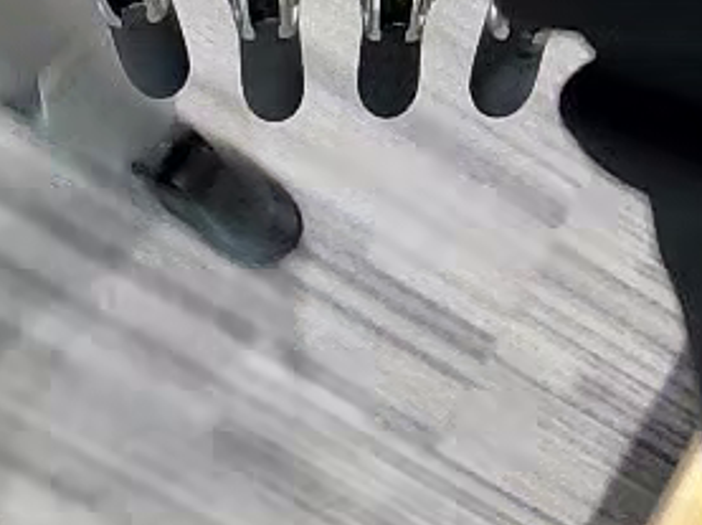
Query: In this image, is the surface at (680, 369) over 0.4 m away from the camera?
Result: Yes
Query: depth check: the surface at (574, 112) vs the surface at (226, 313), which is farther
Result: The surface at (226, 313)
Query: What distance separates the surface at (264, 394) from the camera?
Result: 0.573 m
